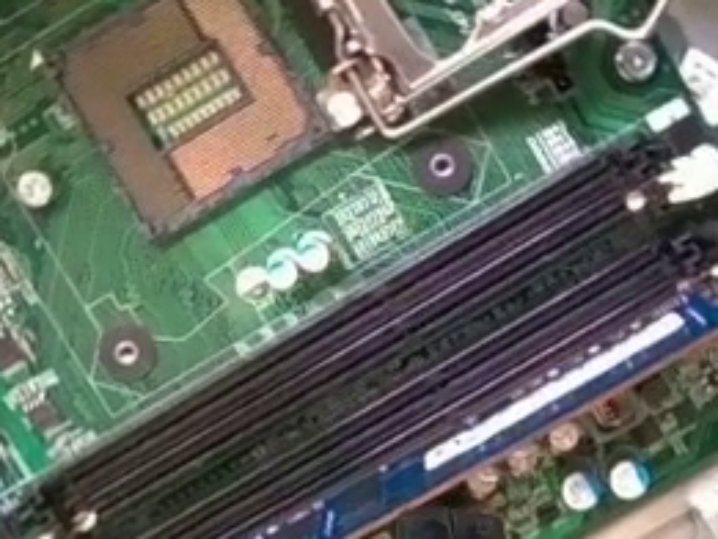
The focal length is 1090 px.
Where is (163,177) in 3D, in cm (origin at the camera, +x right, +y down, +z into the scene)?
(-3.9, -1.8, 21.7)

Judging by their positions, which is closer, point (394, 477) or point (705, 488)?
point (394, 477)

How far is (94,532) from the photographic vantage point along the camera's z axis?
224 mm

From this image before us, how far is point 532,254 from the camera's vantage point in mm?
213

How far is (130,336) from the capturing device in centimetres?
22.4

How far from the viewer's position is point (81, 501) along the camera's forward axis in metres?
0.223

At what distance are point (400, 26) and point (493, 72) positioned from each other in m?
0.021

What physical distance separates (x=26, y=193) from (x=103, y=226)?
16 millimetres

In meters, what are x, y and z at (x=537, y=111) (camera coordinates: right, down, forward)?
(0.035, -0.031, 0.215)

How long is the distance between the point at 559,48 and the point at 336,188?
0.172 feet

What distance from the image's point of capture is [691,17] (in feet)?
0.721

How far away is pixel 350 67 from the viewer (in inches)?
8.22

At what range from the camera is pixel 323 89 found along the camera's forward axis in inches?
8.47

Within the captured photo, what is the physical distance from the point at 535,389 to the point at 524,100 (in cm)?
5.7

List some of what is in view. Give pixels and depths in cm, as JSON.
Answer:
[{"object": "ram", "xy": [551, 411], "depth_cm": 19.1}, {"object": "white end clips", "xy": [694, 169], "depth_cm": 19.8}]

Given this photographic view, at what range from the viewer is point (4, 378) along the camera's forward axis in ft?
0.744
